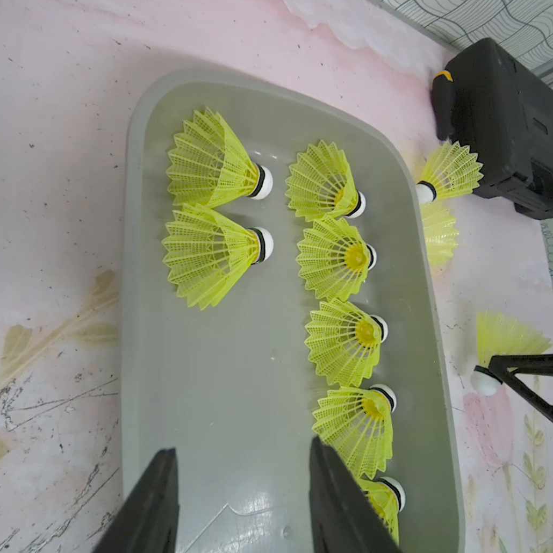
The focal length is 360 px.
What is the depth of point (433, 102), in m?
0.49
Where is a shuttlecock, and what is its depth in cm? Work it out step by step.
Pixel: (215, 173)
Edge pixels: (174, 202), (241, 144)
Apparent span = sqrt((241 - 174)^2 + (202 - 144)^2) = 89 px
Actual span ≈ 6.1 cm
Depth = focal length * actual span / apparent span = 360 * 6.1 / 89 = 24.7 cm
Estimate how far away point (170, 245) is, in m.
0.25
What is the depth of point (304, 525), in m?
0.27
